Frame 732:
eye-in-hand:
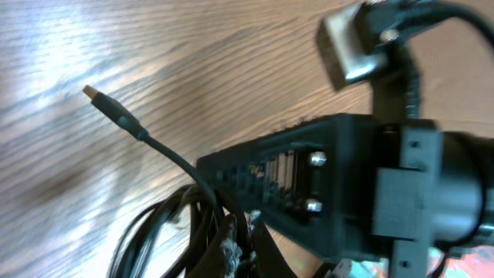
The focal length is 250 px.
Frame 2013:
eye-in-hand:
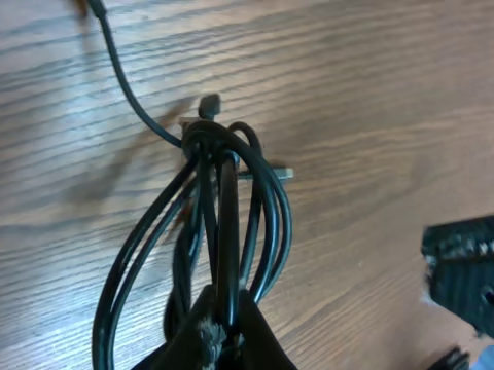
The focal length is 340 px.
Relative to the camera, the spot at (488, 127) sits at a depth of 17.4 in.
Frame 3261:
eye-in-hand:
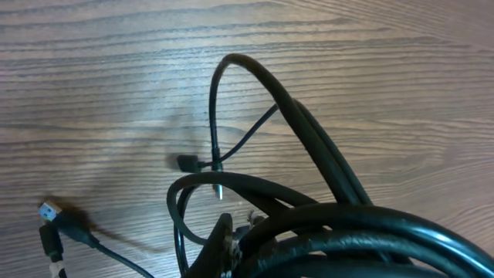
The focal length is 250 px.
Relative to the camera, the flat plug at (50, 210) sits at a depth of 7.5 in.
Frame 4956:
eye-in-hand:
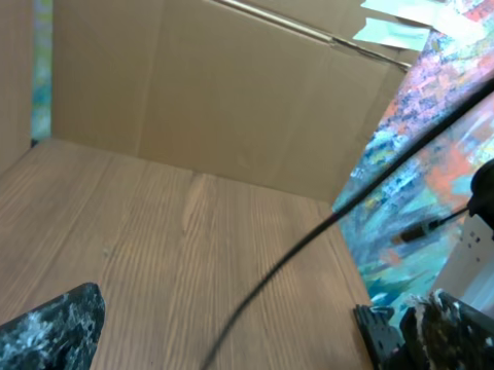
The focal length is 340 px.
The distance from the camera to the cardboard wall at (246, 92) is 33.3 in.
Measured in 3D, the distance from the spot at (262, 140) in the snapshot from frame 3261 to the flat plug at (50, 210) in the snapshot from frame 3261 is 7.5 in.
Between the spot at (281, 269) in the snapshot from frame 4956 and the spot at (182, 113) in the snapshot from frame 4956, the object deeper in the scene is the spot at (182, 113) in the snapshot from frame 4956.
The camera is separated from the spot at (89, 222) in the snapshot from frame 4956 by 26.7 in.
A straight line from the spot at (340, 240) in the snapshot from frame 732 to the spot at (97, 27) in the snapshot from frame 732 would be 9.1 in long.
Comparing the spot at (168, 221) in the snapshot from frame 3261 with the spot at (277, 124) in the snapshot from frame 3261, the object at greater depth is the spot at (277, 124) in the snapshot from frame 3261.
